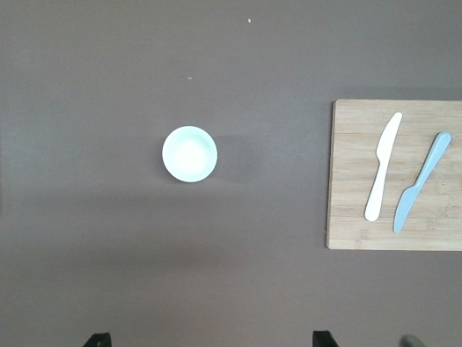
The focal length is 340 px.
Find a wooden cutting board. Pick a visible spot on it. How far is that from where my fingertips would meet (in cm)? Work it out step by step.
Where the fingertips would meet: pixel (211, 336), depth ≈ 16.4 cm
Wooden cutting board: pixel (347, 176), depth ≈ 53.9 cm
Ahead = object depth − fingertip depth = 53.9 − 16.4 = 37.5 cm
Right of the fingertips ≈ 18.9 cm
Down from the fingertips ≈ -11.7 cm
Straight-line distance = √(ahead² + right² + down²) = √(37.5² + 18.9² + (-11.7)²) = 43.6 cm
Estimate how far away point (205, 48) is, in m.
0.528
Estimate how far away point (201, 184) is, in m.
0.558
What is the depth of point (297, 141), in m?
0.546
